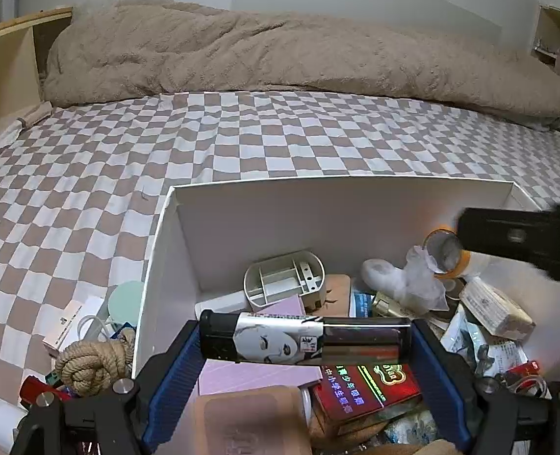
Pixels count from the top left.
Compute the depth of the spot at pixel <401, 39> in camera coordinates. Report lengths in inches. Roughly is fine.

Around 29 inches

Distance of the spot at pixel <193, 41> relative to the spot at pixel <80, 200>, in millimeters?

Around 564 millimeters

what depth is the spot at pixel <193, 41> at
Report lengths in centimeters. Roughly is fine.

Around 68 centimeters

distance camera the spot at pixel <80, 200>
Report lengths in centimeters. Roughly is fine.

Around 36 centimeters

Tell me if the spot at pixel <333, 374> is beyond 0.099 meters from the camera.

Yes

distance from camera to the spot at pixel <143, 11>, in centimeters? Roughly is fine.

Around 62 centimeters

